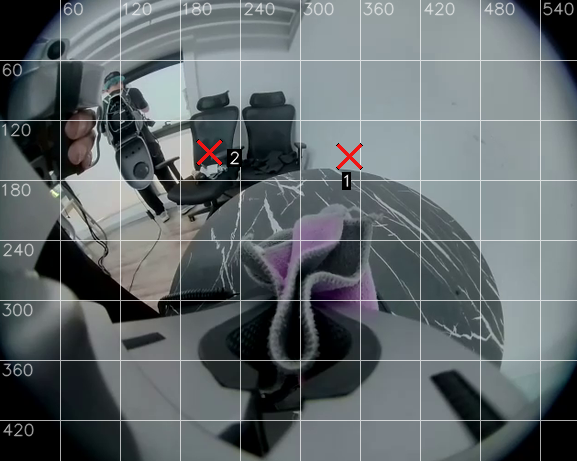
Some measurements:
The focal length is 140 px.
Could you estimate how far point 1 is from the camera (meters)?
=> 0.738
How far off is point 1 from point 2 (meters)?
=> 1.165
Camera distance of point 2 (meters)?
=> 1.064
